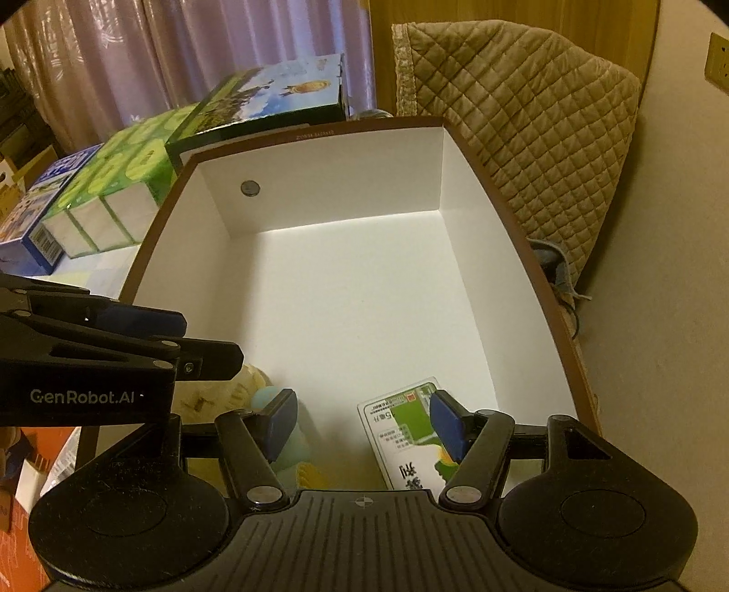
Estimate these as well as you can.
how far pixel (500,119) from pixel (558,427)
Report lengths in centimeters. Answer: Approx. 49.6 cm
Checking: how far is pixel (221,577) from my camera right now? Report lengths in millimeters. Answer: Approx. 35 mm
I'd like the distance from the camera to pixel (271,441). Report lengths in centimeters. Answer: Approx. 9.9 cm
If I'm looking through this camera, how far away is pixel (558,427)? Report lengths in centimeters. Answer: Approx. 7.7 cm
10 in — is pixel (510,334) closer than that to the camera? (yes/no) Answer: Yes
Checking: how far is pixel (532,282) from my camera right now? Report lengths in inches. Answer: Approx. 6.6 in
